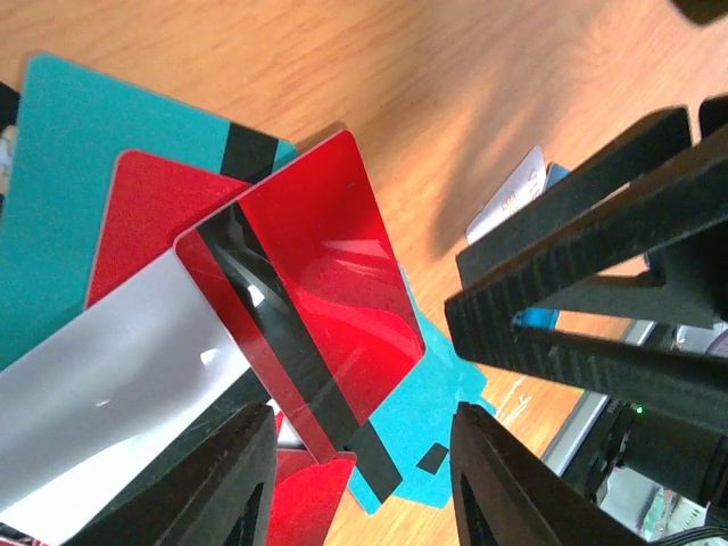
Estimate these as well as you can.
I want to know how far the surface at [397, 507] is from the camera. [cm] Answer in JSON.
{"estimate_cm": 18.2}
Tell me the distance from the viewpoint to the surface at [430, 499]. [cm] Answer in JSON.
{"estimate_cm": 19.7}
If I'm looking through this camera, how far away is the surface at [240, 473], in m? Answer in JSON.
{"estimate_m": 0.073}
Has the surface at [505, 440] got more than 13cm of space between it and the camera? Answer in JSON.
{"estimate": false}
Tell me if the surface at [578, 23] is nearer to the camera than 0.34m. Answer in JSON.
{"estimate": true}
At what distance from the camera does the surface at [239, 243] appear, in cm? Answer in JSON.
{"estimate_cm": 10.1}
